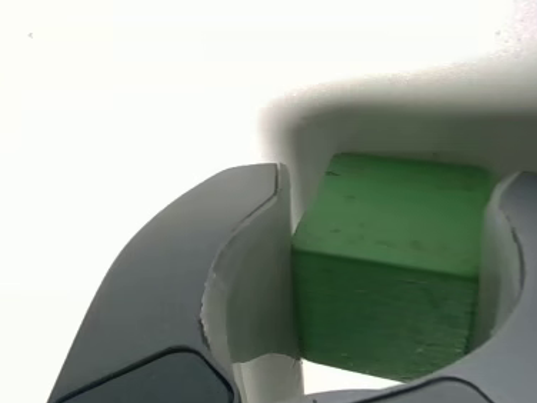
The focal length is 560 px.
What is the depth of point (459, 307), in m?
0.108
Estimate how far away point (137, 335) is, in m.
0.079
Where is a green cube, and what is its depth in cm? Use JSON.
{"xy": [390, 265], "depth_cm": 10.8}
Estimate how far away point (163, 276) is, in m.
0.088
